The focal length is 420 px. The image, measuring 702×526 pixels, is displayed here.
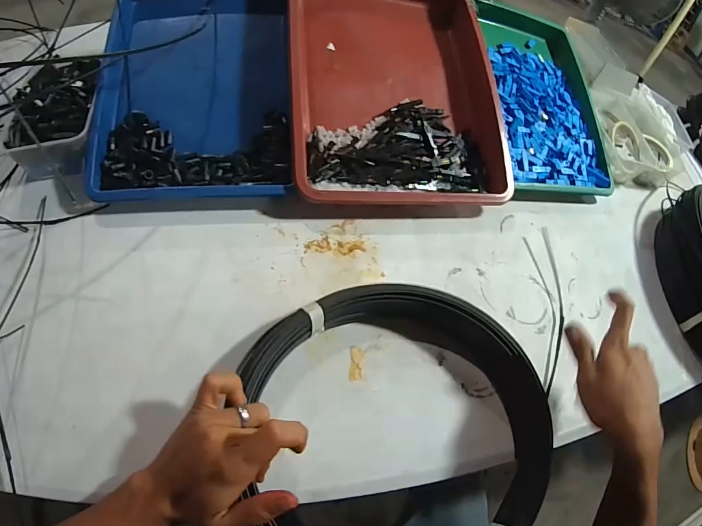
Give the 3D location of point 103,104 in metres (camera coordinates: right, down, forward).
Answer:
(-0.272, -0.179, 0.387)

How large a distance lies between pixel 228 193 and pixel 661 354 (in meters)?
0.586

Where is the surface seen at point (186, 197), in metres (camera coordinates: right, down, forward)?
(-0.170, -0.069, 0.411)

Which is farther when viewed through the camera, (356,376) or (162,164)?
(162,164)

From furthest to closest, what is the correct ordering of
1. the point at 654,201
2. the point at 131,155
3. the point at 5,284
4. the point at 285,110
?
the point at 654,201
the point at 285,110
the point at 131,155
the point at 5,284

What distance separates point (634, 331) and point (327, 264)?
41.6 cm

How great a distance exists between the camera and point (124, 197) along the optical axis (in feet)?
1.268

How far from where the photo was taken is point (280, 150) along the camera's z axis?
0.458 meters

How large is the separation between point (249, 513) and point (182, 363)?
158mm

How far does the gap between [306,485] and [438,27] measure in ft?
1.964

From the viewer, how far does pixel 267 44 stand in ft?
1.542

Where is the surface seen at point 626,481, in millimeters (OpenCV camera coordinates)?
(232, 178, 256)

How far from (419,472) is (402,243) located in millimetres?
237

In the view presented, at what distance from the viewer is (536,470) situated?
12.95 inches

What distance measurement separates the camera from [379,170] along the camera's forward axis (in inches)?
18.79

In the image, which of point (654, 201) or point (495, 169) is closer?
point (495, 169)

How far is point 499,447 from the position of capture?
0.363 meters

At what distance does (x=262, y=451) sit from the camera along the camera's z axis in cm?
23.8

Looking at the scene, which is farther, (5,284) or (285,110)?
(285,110)

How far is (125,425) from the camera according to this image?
0.985 ft

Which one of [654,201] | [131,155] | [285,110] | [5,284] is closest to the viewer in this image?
[5,284]

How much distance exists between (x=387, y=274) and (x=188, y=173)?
0.780ft

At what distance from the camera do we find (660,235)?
0.537 m
